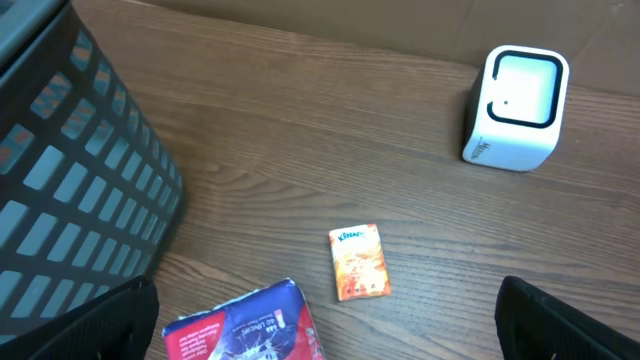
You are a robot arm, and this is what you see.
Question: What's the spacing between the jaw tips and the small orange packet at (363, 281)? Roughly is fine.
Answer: 249 millimeters

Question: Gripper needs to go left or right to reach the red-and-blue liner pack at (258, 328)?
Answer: Left

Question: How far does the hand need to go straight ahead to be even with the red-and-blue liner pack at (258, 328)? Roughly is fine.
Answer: 133 millimeters

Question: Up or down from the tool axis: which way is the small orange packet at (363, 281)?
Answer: Down

